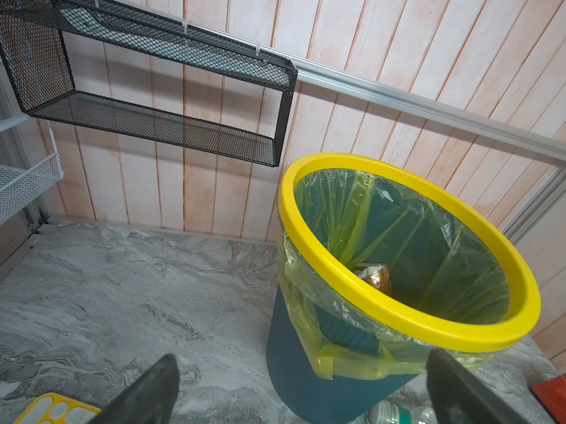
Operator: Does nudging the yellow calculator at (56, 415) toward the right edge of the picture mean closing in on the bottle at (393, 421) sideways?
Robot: yes
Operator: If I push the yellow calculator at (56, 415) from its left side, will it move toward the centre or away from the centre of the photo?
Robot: toward the centre
